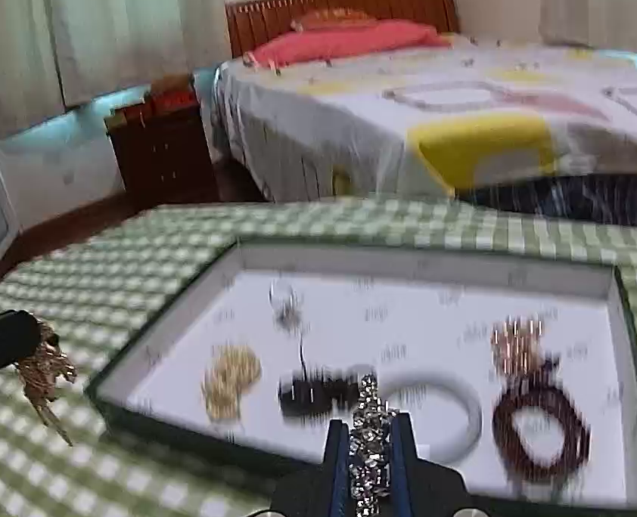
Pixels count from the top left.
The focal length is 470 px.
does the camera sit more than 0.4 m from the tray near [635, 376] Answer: no
